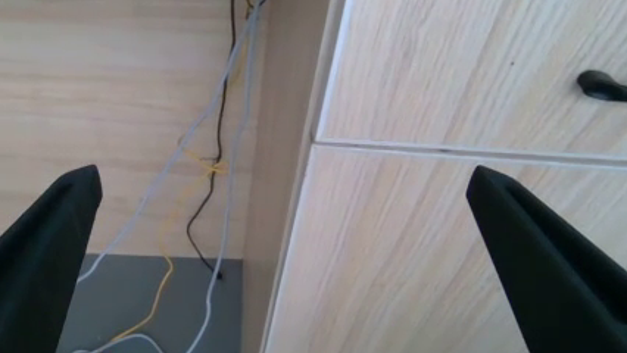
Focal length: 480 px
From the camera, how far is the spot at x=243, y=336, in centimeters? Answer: Its depth is about 101 cm.
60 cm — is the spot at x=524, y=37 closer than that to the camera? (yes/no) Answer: Yes.
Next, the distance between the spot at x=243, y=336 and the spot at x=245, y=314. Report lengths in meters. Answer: About 0.06 m, straight-line.
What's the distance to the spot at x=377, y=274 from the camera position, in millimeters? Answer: Around 432 mm.
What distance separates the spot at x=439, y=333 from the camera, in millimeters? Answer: Maybe 513 mm.
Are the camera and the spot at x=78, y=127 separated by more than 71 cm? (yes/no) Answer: Yes.
